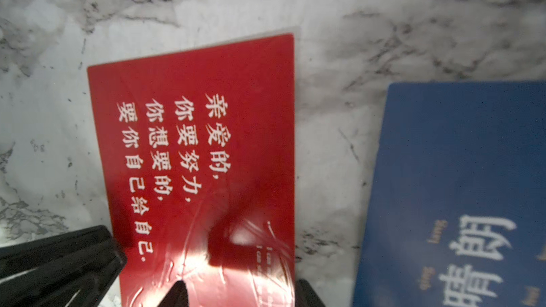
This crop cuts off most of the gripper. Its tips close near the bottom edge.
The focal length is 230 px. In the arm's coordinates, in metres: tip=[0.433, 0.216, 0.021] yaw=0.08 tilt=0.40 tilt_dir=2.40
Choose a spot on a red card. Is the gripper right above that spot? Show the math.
Red card: pixel (194, 111)
Going straight down, the gripper lands at: (247, 284)
Gap right in the picture: about -0.022 m
Gap up in the picture: about 0.072 m
Picture right, in the arm's axes = (cos(yaw), sin(yaw)) = (cos(0.08), sin(0.08)) = (0.997, 0.080)
Picture up, in the arm's axes = (-sin(yaw), cos(yaw)) = (-0.080, 0.997)
Move = gap right * picture right + gap up * picture up = -0.022 * (0.997, 0.080) + 0.072 * (-0.080, 0.997) = (-0.028, 0.070) m
Target = tip + move = (0.433, 0.216) + (-0.028, 0.070) = (0.405, 0.286) m
Distance to move = sqrt((-0.028)^2 + 0.070^2) = 0.075 m
Lined up (within 0.02 m)? 0.075 >= 0.02, so no
